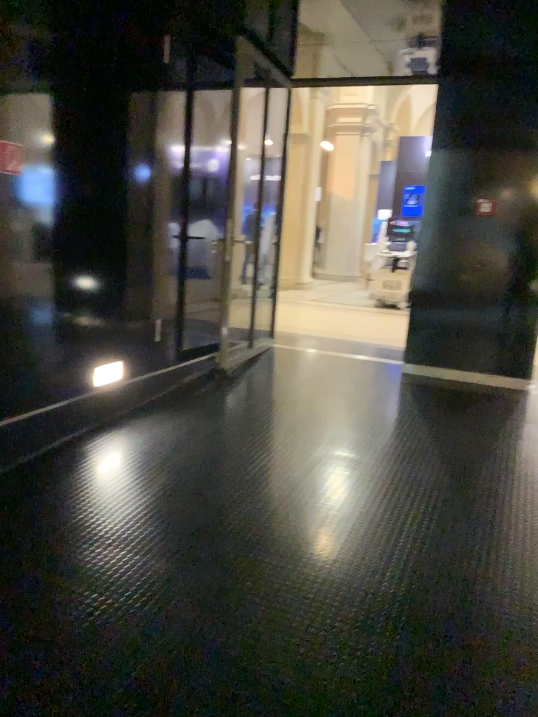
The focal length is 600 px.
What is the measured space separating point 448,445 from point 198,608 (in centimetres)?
211

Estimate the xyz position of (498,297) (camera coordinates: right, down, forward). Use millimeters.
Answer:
(1859, -433, 4820)

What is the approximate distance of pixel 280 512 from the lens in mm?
2838

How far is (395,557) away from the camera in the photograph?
2512 millimetres

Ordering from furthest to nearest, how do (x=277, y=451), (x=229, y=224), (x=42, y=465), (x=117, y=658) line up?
(x=229, y=224) > (x=277, y=451) > (x=42, y=465) > (x=117, y=658)

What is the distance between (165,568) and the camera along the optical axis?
237 centimetres

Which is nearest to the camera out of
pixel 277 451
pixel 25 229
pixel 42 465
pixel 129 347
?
pixel 25 229

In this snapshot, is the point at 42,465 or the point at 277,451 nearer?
the point at 42,465

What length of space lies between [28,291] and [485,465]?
8.81 ft

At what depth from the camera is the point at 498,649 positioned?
80.0 inches

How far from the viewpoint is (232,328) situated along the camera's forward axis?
4.96 m

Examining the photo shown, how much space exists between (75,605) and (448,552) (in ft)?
5.00

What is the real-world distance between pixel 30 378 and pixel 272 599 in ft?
5.89

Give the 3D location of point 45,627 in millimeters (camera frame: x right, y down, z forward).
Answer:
(-747, 926, 2002)

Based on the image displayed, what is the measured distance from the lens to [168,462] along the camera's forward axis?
3.32 m

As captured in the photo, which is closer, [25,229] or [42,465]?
[25,229]

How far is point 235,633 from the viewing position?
2.02m

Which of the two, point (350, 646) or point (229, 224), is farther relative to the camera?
point (229, 224)

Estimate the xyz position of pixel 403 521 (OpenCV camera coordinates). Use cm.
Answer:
(64, 80, 281)

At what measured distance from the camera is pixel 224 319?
491 centimetres

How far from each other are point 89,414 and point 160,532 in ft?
4.21

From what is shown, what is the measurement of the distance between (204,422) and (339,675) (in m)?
2.23

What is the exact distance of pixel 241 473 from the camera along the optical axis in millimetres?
3230
